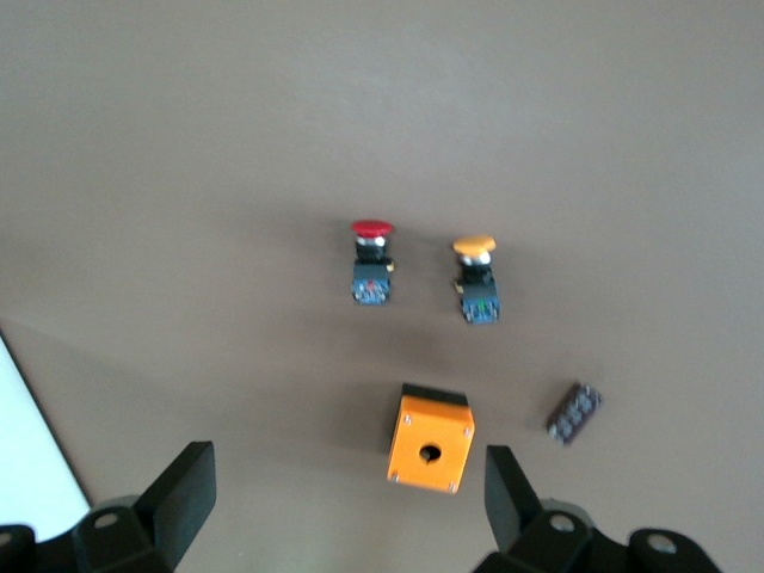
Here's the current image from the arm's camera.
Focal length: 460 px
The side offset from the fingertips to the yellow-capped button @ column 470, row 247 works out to 3.7 in right.
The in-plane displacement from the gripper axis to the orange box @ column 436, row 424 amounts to 2.5 in right and 4.1 in down.
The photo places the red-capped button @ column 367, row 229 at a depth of 16.9 in.
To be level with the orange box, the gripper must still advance 10.6 in.
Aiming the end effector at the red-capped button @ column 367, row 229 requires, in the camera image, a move up.
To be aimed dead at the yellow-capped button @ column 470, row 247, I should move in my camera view up.
